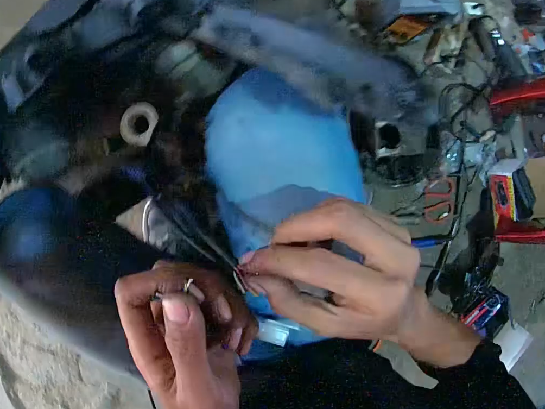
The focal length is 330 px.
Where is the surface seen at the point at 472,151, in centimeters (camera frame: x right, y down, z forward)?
(48.3, -11.4, 68.6)

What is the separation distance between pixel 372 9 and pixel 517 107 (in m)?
0.483

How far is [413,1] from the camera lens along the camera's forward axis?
0.445 meters

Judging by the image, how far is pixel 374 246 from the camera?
0.604 feet

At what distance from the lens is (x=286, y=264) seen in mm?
176

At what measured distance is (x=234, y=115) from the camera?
0.219m

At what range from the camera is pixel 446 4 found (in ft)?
1.398

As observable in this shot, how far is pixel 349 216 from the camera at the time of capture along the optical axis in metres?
0.181

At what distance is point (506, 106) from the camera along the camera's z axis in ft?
2.215

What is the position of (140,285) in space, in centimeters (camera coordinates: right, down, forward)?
(-7.1, 4.5, 16.9)

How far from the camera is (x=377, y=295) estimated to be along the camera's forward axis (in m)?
0.176

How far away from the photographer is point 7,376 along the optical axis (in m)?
0.706

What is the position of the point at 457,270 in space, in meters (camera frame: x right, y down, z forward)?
(0.478, 0.174, 0.750)
